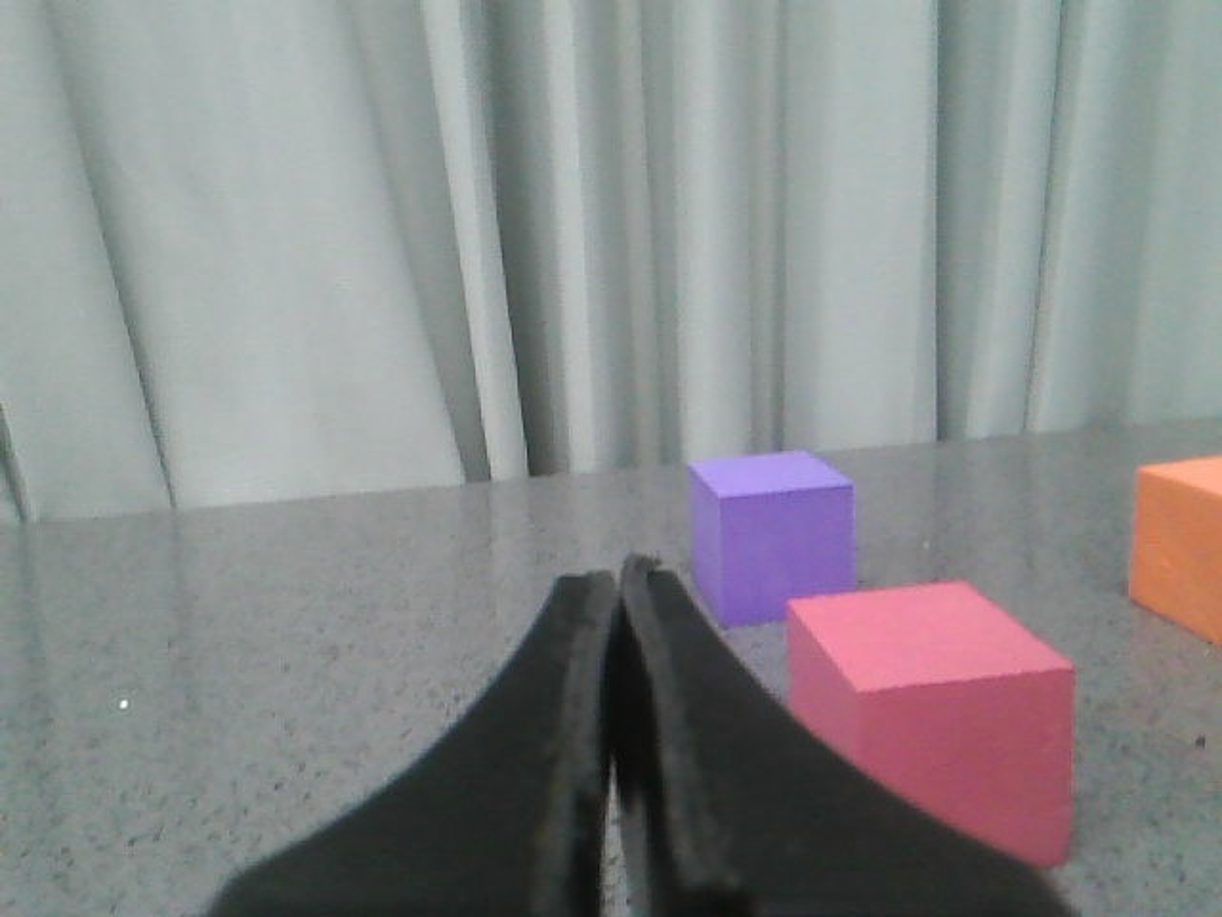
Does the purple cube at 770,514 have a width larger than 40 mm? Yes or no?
Yes
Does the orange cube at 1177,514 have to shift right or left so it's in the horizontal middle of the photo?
left
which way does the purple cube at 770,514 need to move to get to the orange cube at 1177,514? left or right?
right
